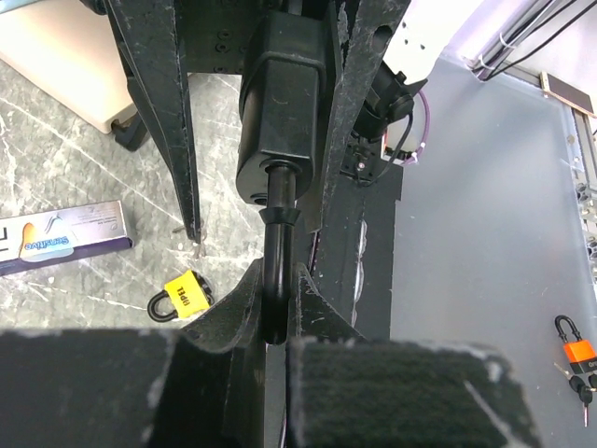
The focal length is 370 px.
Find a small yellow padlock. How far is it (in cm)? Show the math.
Pixel: (189, 291)
Opposite edges: (150, 316), (208, 283)
Span in pixels = √((208 - 150)² + (316 - 283)²) = 67 px
Actual span ≈ 7.2 cm
Distance from the camera = focal length · actual span / span in pixels = 370 · 7.2 / 67 = 39.8 cm
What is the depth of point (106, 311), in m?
0.404
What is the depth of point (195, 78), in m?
0.559
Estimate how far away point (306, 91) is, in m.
0.116
